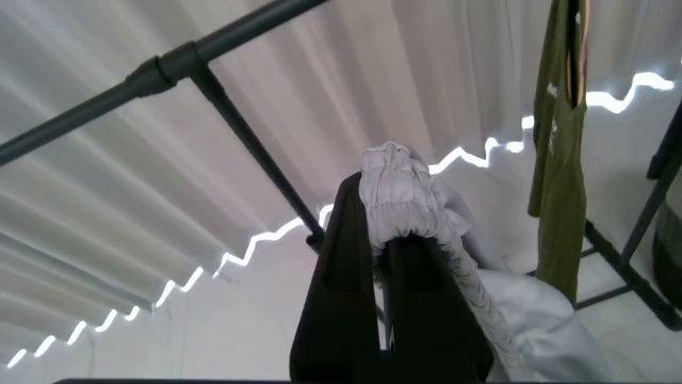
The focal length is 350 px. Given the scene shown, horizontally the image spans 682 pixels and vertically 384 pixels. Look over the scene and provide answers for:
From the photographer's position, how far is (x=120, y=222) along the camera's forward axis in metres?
1.344

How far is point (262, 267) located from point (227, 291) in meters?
0.196

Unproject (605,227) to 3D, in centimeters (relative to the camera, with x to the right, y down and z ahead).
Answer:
(91.8, 12.3, 116.2)

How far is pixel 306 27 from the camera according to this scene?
104.9cm

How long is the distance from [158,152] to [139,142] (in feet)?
0.226

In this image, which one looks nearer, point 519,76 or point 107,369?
point 519,76

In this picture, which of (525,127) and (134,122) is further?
(525,127)

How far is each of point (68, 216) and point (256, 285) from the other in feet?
2.506

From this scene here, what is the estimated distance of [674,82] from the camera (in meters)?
1.413

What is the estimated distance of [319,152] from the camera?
1398 millimetres

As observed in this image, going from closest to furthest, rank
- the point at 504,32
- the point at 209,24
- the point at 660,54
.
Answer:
the point at 209,24, the point at 504,32, the point at 660,54

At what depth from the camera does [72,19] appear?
2.860 ft

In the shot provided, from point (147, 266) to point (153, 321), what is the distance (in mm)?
309

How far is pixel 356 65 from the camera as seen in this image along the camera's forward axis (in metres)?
1.175

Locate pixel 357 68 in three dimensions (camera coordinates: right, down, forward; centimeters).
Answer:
(6.9, -42.1, 118.2)

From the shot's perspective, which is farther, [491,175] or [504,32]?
[491,175]

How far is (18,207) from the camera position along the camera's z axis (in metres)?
1.178

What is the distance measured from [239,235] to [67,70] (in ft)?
2.918

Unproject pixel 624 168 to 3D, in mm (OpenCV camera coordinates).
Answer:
(1068, -88, 1262)

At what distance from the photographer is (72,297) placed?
1546 mm

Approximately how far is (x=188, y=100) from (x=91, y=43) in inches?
11.15

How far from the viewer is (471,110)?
1349 millimetres

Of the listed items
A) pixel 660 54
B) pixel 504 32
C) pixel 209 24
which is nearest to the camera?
pixel 209 24
